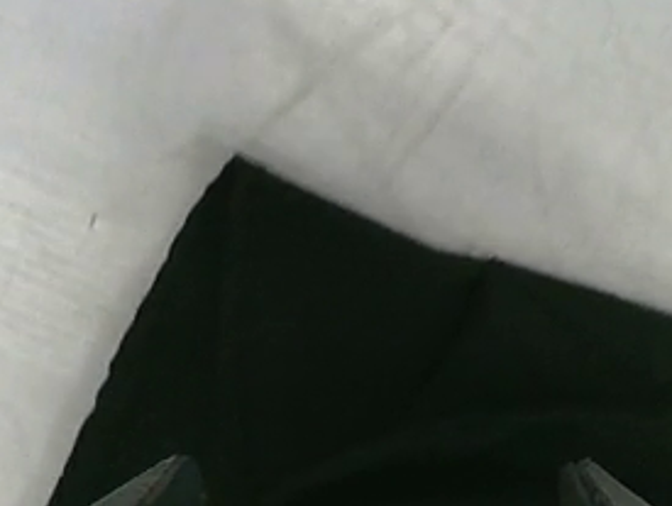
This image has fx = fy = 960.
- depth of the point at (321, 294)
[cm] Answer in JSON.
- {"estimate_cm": 21.6}
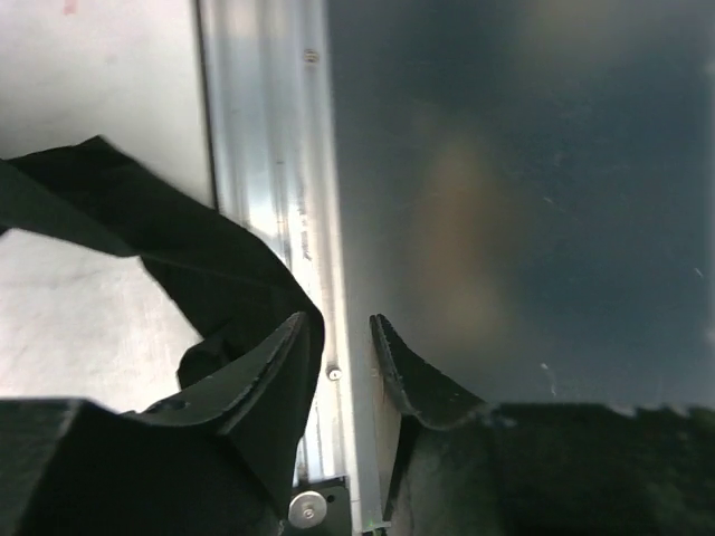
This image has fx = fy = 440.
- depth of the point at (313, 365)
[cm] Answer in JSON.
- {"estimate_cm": 33.8}
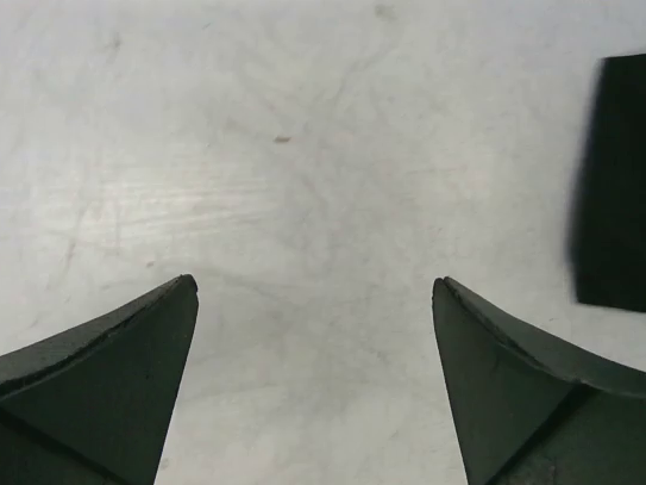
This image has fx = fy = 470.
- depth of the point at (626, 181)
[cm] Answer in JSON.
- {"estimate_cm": 40.8}
